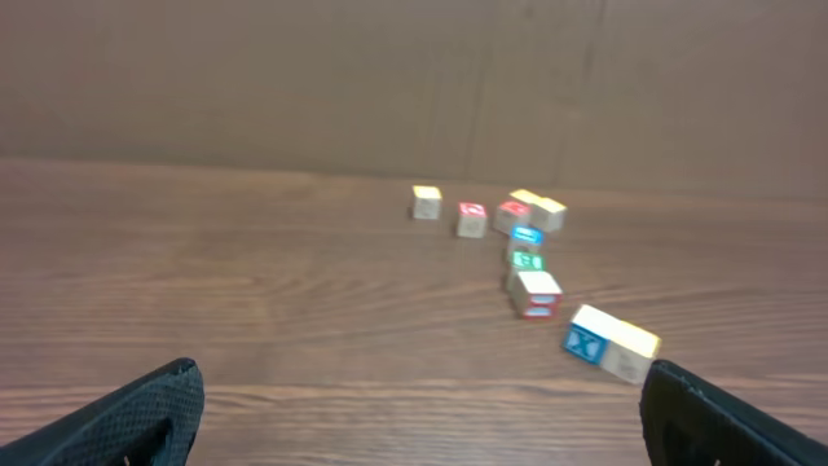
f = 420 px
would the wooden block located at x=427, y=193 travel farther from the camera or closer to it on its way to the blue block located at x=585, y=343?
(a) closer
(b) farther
a
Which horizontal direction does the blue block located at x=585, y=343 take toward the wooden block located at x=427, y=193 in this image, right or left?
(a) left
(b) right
a
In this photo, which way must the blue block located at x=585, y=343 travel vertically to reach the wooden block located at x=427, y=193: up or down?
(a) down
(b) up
b
